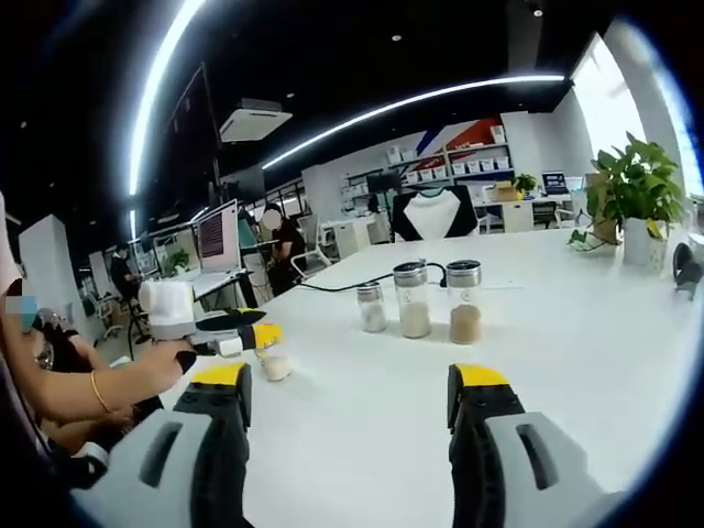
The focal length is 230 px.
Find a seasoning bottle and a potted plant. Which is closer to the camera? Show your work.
Seasoning bottle: pixel (409, 274), depth ~ 34.6 cm
Potted plant: pixel (524, 182), depth ~ 215.2 cm
Depths: 34.6 < 215.2
Closer: seasoning bottle
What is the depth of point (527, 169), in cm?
332.0
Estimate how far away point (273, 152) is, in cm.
444.2
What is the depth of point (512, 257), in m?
0.598
